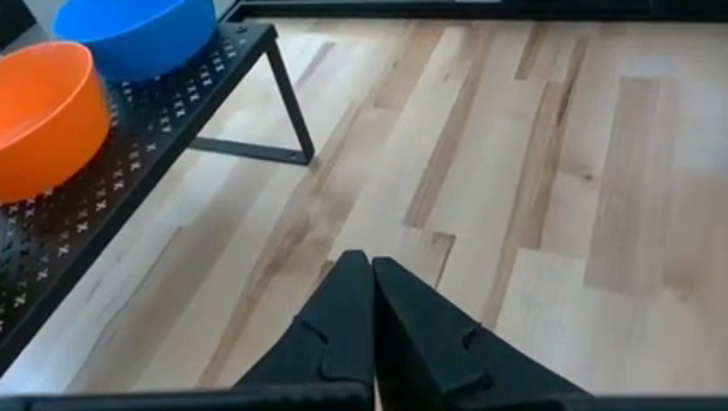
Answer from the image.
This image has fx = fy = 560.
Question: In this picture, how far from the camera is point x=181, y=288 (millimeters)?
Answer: 430 millimeters.

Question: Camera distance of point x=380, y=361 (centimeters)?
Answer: 9 centimeters.

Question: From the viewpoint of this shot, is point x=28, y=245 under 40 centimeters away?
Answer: Yes.

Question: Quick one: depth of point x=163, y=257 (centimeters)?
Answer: 46 centimeters.

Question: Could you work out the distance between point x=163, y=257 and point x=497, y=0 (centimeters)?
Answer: 41 centimeters.

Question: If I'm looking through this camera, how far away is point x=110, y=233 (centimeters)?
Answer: 30 centimeters.

